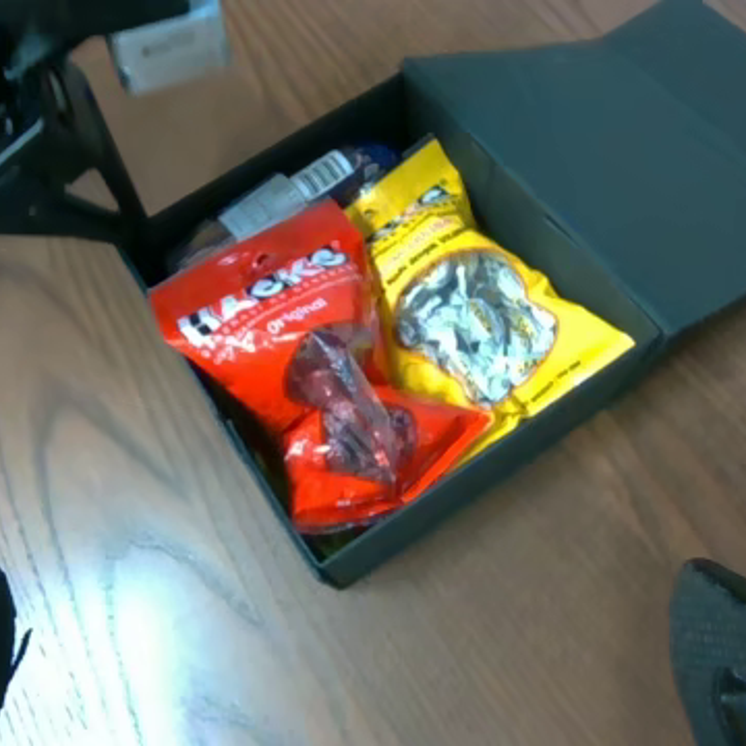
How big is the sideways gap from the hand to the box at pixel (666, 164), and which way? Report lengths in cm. right 18.5 centimetres
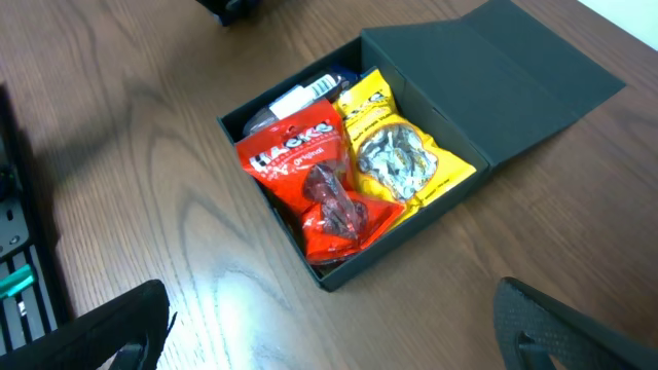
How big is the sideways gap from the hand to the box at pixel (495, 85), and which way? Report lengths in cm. right 18.7 centimetres
